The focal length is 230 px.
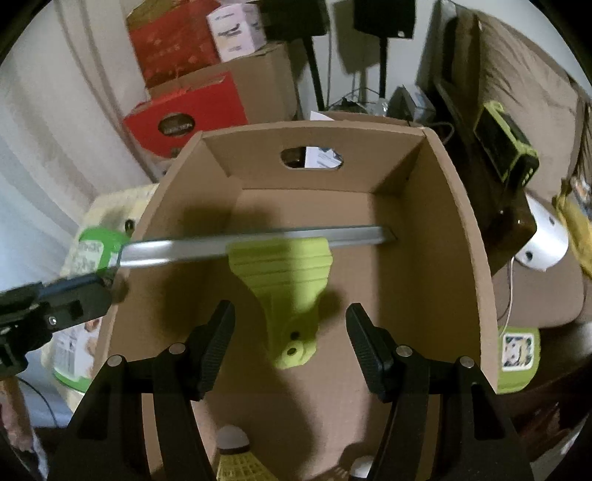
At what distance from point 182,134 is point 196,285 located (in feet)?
1.60

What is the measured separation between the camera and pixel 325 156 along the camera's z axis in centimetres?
49.6

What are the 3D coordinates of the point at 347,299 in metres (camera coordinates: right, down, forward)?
(0.050, 0.046, 0.189)

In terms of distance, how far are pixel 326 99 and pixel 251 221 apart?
82.7cm

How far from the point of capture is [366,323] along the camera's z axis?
92 millimetres

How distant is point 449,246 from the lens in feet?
0.41

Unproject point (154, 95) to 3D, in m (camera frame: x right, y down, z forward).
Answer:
(-0.391, -0.432, 0.461)

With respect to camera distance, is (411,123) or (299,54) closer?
(411,123)

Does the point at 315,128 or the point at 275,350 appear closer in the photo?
the point at 275,350

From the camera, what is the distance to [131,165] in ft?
1.50

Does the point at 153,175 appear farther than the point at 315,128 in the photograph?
Yes

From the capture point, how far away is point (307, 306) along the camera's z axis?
0.478 feet

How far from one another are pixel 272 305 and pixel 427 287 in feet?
0.40

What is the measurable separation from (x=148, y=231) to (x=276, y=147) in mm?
139

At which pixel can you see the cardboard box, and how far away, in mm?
(470, 236), 105 mm

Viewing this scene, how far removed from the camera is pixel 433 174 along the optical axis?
0.490 feet

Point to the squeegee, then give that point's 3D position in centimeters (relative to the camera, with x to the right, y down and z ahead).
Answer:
(289,281), at (-0.1, 2.2, 14.5)

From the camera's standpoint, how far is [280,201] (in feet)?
0.83

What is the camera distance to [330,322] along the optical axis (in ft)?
0.60
